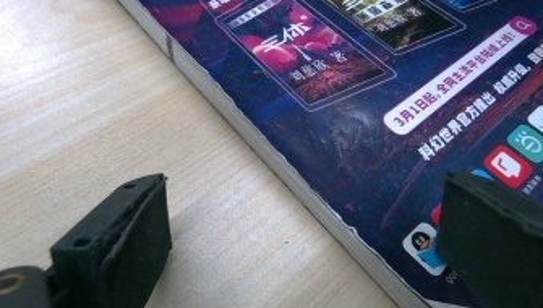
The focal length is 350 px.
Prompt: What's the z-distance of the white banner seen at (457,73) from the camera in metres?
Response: Maybe 0.139 m.

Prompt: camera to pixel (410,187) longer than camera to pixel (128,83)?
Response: No

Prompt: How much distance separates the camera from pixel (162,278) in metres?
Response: That's 0.101 m.

